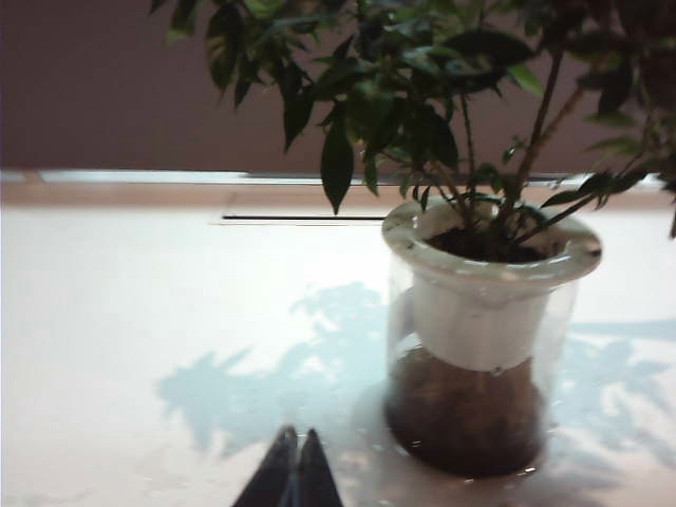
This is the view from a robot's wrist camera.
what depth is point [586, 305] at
roughly 17.3 in

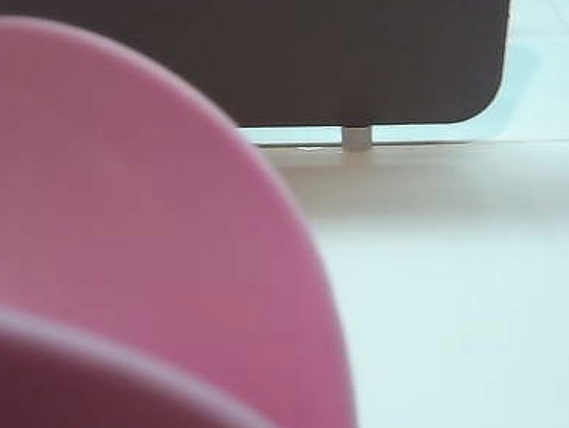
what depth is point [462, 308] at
roughly 14.2 in

